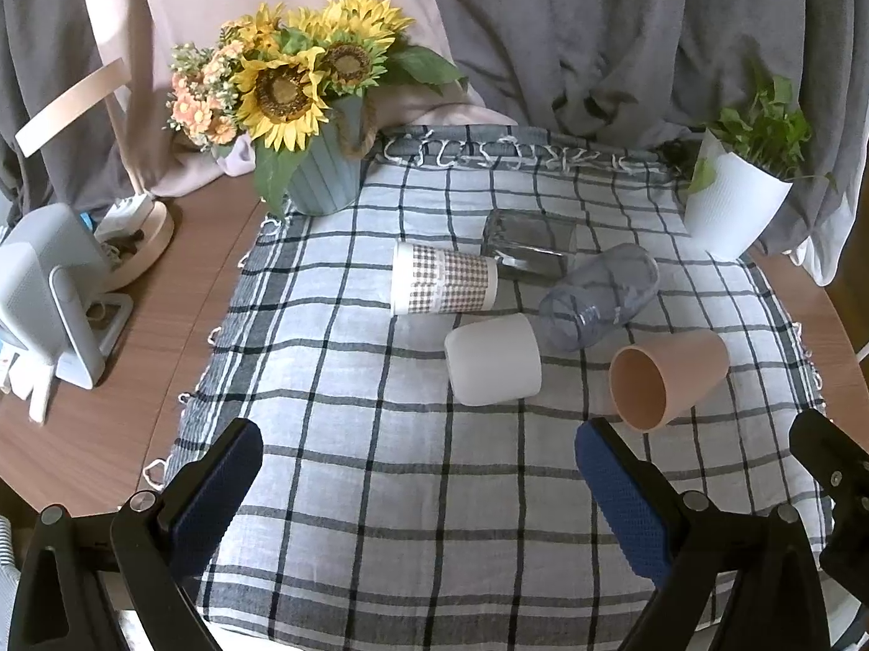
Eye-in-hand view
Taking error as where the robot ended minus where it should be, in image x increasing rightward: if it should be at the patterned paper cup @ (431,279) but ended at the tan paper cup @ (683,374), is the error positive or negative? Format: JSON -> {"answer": "positive"}
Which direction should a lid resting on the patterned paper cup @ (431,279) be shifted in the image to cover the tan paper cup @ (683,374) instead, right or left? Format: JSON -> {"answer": "right"}
